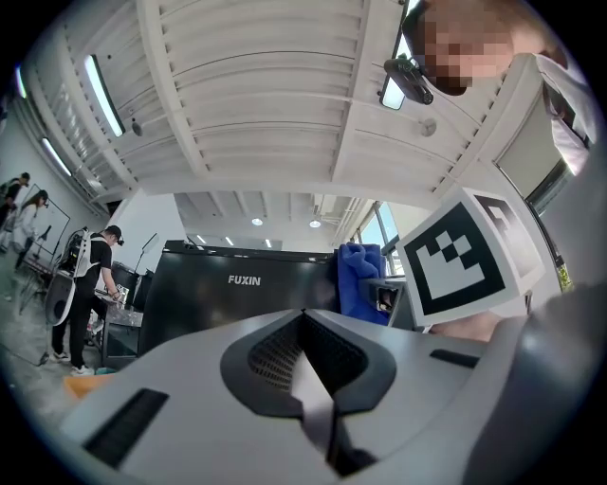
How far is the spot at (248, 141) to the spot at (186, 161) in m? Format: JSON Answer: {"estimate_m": 1.11}
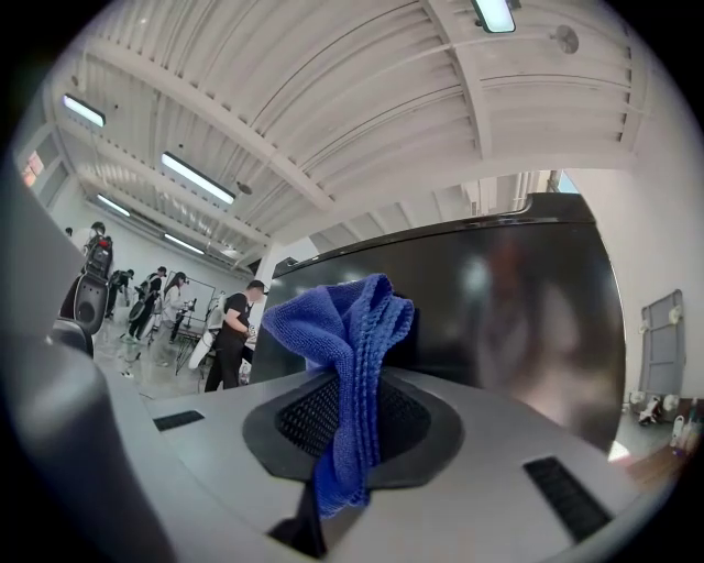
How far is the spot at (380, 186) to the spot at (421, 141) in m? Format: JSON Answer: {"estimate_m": 0.68}
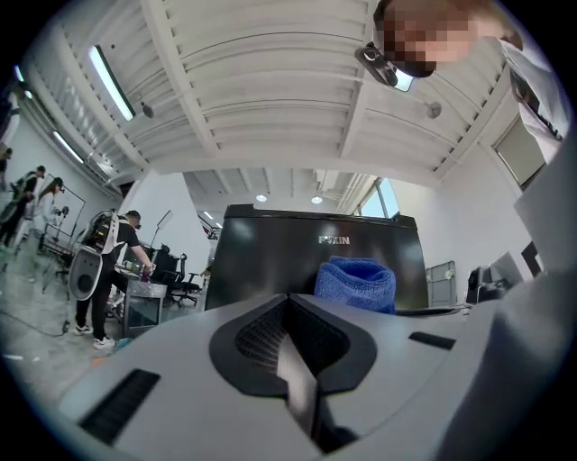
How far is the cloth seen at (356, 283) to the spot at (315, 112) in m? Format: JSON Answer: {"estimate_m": 1.95}
